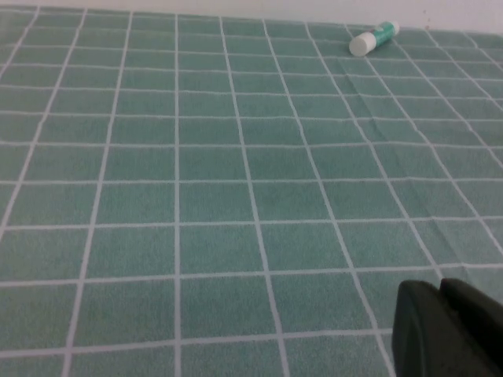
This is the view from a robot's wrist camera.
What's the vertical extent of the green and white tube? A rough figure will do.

About 2cm

